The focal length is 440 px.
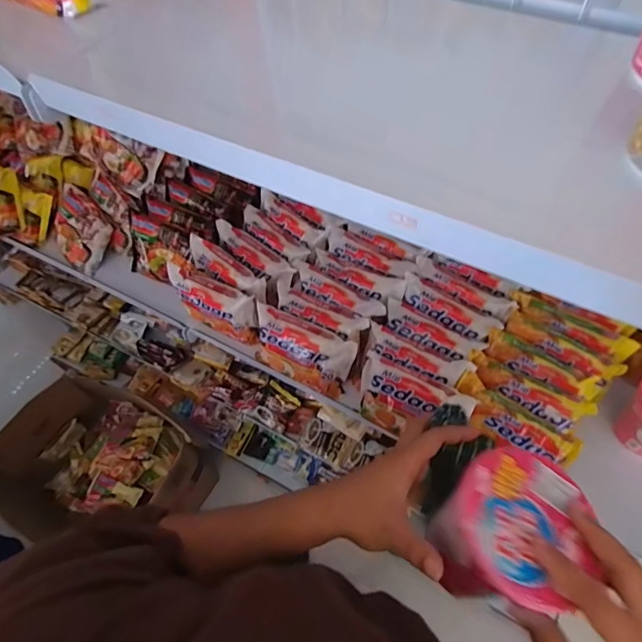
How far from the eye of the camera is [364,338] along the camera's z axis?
619mm

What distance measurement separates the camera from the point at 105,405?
58.62 inches

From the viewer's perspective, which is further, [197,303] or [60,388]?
[60,388]

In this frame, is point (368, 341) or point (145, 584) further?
point (368, 341)

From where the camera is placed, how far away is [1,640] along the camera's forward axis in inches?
7.94

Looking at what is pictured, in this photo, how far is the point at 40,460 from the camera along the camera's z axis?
140.8cm

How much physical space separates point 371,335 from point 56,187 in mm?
648

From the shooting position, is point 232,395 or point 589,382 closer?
point 589,382

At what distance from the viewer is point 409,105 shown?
686mm

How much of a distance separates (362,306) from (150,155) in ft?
1.474

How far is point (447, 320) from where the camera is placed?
600 millimetres

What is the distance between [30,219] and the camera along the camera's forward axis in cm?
80.9

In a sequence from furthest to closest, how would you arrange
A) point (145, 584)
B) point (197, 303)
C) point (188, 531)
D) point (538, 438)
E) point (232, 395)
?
point (232, 395), point (197, 303), point (538, 438), point (188, 531), point (145, 584)

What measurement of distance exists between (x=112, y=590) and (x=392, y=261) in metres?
0.518

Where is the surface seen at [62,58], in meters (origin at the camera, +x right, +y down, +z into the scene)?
(-0.279, -0.284, 0.493)

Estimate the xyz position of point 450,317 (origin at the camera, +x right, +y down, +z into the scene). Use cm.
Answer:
(17.9, -0.5, 59.8)

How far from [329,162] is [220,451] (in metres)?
0.984

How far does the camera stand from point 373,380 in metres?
0.566

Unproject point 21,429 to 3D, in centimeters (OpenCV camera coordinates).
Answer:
(-85.8, 31.2, 131.1)

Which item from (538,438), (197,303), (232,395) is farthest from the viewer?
(232,395)

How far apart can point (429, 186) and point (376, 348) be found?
0.353 m

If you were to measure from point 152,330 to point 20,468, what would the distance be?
2.185 feet

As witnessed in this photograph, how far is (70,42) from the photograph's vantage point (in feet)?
1.538
